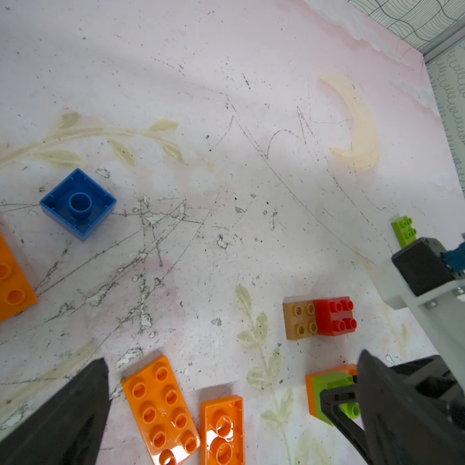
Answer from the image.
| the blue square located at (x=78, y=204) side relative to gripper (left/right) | left |
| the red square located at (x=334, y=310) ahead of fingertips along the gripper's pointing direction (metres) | 0.123 |
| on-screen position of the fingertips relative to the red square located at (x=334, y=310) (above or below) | below |
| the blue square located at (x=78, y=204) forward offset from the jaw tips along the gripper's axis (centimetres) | 9.9 |
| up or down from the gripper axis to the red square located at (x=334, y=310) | down |
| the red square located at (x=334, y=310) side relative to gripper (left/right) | right |
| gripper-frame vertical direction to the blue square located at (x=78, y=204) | up |
